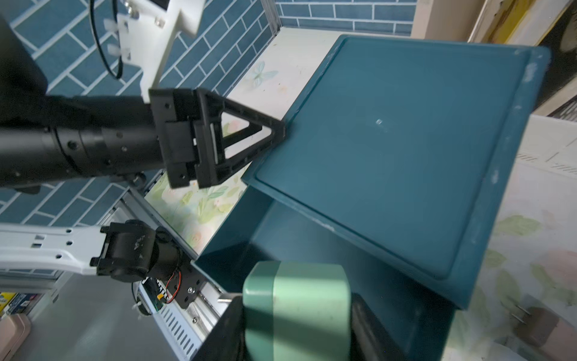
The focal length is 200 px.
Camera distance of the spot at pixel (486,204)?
Around 0.127 meters.
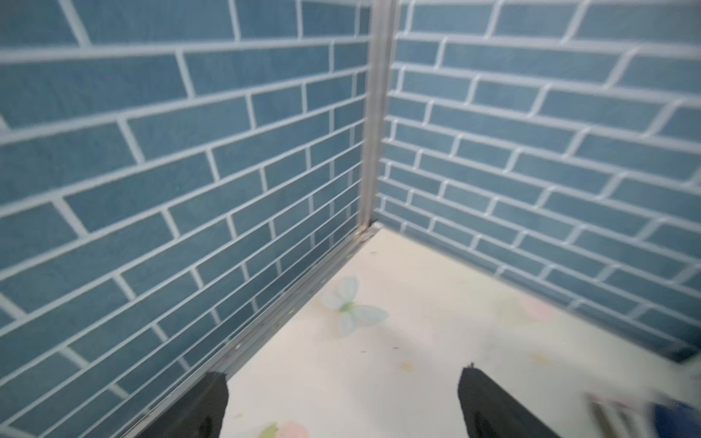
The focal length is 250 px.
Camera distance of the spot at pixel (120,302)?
Around 0.266 meters.
